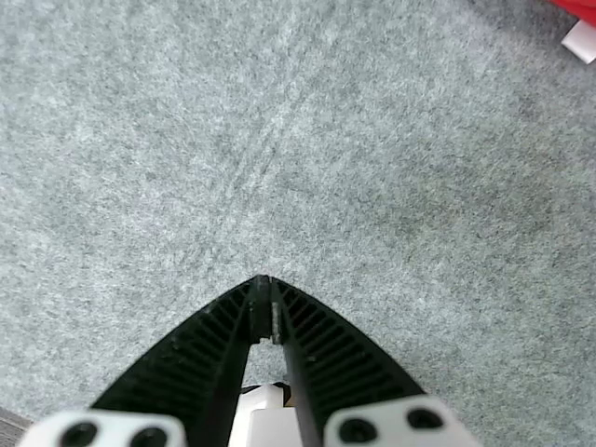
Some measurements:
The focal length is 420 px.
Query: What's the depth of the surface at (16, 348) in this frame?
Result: Approximately 8.5 inches
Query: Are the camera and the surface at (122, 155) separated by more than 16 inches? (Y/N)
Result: N
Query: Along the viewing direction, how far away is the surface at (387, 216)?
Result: Approximately 7.4 inches
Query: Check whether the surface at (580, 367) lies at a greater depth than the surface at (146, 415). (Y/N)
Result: Y
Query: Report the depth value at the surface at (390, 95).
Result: Approximately 6.8 inches
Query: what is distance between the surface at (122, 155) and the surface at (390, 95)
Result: Approximately 4.5 inches
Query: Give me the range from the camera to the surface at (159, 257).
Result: Approximately 7.8 inches
